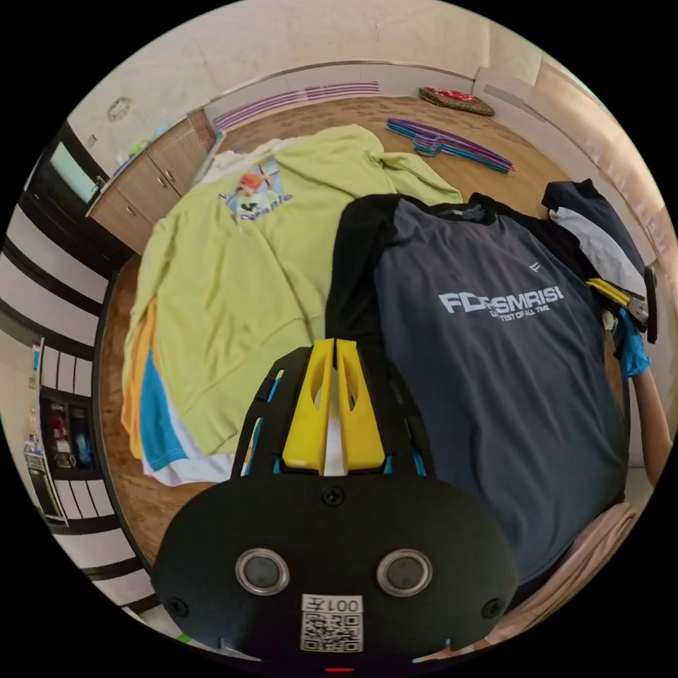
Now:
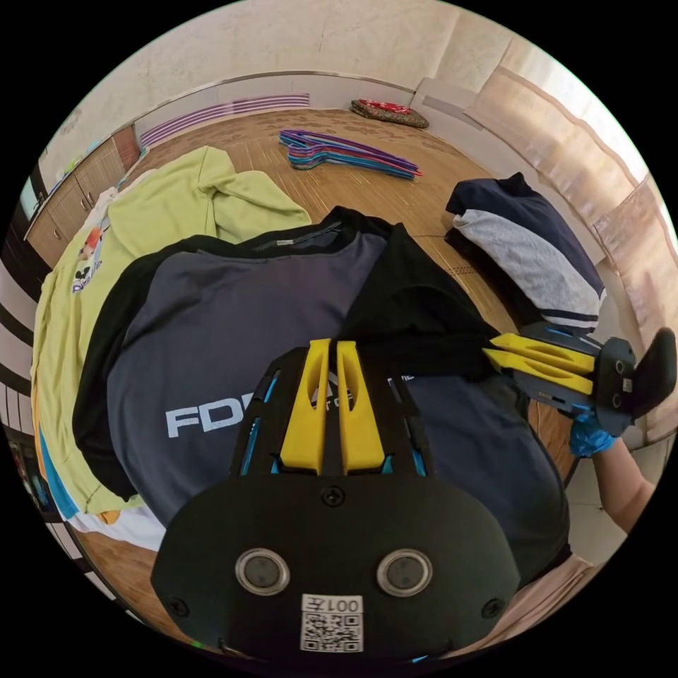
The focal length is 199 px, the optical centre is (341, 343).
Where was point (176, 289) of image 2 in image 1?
[412, 226]
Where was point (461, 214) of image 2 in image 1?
[555, 210]
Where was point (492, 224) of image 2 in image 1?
[577, 221]
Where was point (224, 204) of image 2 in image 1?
[401, 175]
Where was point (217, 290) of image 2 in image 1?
[433, 235]
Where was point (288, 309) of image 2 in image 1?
[481, 256]
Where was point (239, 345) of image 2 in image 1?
[462, 270]
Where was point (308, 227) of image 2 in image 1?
[463, 204]
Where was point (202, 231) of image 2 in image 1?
[390, 192]
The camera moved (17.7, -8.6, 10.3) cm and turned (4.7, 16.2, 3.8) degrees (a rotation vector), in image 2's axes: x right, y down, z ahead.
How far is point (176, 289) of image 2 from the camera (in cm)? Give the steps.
Same point in image 1: (412, 226)
Lens distortion: too large to triangulate
Depth: about 15.2 cm
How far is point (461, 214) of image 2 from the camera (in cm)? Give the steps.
Same point in image 1: (555, 210)
Lens distortion: too large to triangulate
Depth: about 27.8 cm
